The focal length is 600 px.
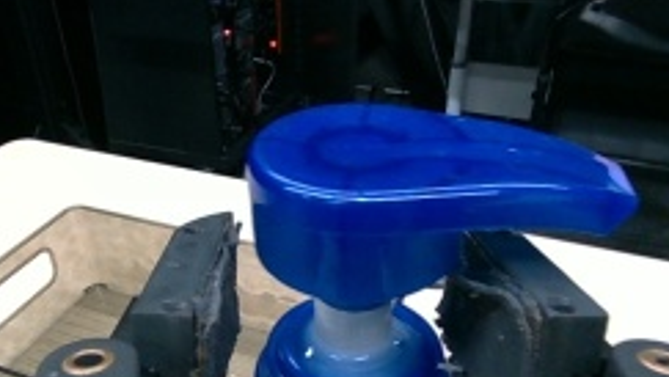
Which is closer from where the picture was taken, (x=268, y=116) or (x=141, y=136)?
(x=141, y=136)

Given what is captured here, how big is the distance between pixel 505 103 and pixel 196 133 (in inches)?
35.35

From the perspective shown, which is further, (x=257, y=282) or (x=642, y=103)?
(x=642, y=103)

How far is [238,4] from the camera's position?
6.503 feet

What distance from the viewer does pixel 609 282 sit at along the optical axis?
494 mm

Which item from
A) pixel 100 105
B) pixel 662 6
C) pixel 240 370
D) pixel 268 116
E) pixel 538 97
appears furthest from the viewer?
pixel 268 116

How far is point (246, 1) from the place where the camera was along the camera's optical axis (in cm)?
200.5

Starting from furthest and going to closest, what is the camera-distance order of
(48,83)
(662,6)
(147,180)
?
(48,83) > (662,6) > (147,180)

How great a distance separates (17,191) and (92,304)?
24.1cm

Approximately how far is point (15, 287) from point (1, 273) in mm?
101

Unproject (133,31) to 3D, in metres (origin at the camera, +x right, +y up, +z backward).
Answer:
(-0.570, 0.444, -1.681)

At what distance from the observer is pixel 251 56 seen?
81.19 inches

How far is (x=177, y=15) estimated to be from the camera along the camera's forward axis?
5.359ft

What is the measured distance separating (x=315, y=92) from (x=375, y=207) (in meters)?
2.108

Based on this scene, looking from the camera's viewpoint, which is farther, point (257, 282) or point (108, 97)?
point (108, 97)

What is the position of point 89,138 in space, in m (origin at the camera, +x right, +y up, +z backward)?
(-0.713, 0.145, -1.701)

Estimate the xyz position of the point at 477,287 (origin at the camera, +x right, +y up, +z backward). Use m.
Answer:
(0.020, -0.014, -0.087)

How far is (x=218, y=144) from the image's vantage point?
1.815m

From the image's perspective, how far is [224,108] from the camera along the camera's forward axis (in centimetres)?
185.9

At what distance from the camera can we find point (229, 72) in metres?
1.927

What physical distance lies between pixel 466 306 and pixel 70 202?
23.32 inches

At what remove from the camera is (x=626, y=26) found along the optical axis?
1070mm

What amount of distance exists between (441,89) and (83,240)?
1.807 metres
